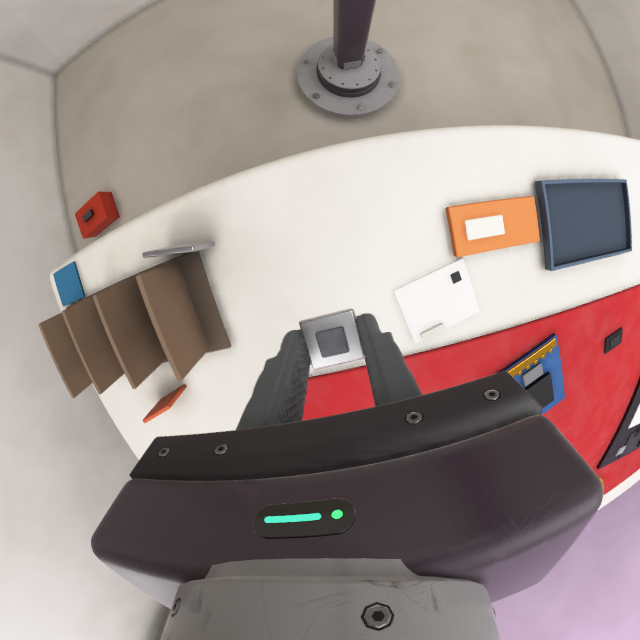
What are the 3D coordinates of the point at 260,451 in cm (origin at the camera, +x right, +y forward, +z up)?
(-1.5, 6.6, -3.3)

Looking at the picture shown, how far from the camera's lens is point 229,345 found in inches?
12.96

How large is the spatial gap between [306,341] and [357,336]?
32 mm

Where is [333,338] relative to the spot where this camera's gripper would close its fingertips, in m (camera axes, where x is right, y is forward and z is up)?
(0.000, -0.008, 0.001)

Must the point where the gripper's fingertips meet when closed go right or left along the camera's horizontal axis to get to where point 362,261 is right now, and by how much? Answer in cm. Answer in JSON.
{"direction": "right", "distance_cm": 3.7}

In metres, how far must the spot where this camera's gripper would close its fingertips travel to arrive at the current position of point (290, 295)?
0.142

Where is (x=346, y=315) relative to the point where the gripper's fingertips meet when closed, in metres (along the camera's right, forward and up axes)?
(0.008, -0.010, 0.015)

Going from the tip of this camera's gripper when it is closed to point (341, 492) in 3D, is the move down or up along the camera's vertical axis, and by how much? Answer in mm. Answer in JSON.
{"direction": "down", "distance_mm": 20}

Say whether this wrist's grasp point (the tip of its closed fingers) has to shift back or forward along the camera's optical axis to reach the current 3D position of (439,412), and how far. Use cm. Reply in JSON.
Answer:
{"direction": "back", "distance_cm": 12.2}

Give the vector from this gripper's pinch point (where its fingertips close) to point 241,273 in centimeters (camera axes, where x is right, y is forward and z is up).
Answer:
(-9.4, 12.4, 6.3)

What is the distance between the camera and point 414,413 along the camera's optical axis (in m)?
0.065

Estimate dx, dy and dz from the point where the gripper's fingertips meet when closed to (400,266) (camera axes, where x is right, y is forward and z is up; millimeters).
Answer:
(78, 115, 69)

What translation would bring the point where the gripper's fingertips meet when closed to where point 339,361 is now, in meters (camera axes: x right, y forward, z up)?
(0.004, 0.000, -0.014)

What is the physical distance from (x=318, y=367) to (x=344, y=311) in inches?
1.62

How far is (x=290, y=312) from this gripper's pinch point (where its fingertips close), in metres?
0.144

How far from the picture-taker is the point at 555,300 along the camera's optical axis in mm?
302

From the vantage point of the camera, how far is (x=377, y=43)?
735 mm

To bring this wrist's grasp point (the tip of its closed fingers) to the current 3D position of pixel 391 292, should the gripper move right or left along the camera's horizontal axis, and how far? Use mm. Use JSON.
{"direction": "right", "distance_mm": 70}

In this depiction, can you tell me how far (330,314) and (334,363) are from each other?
0.108ft

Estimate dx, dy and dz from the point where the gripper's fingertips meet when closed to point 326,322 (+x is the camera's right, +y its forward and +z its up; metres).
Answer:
(-0.004, -0.008, 0.011)
